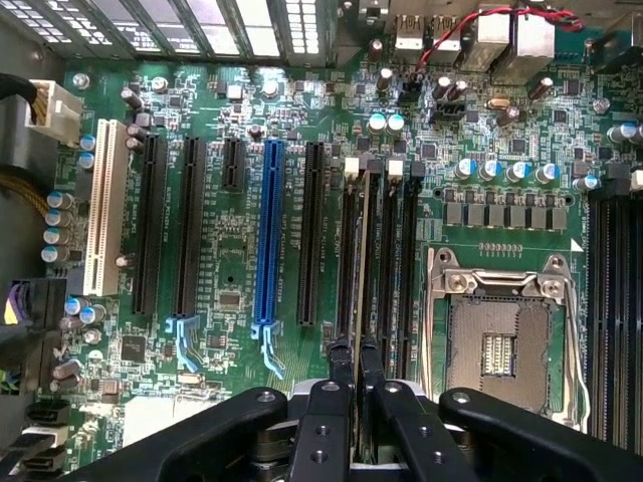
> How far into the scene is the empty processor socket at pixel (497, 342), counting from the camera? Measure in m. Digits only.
0.193
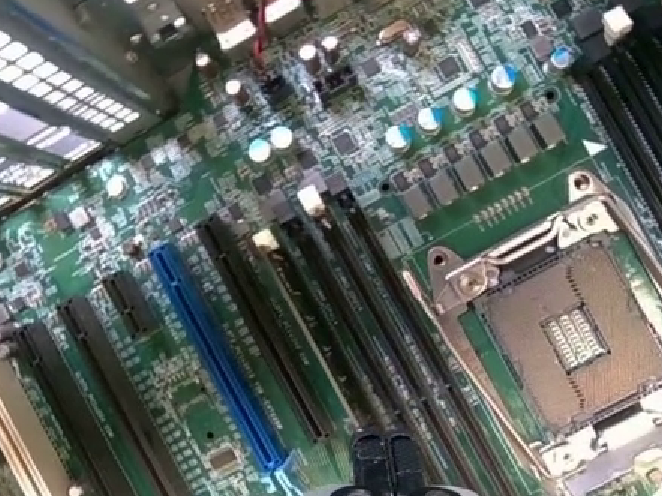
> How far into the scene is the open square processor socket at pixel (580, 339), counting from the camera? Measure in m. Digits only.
0.204
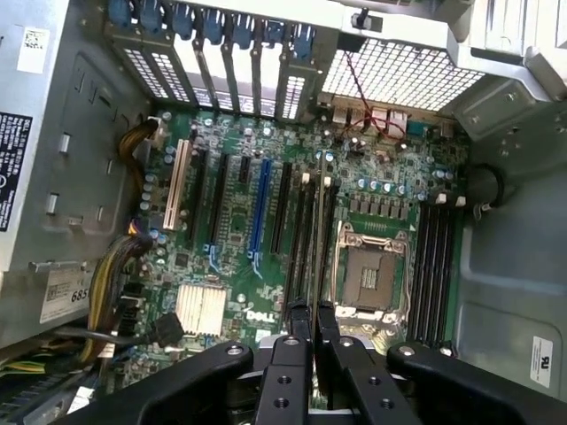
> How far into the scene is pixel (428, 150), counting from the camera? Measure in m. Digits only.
0.358
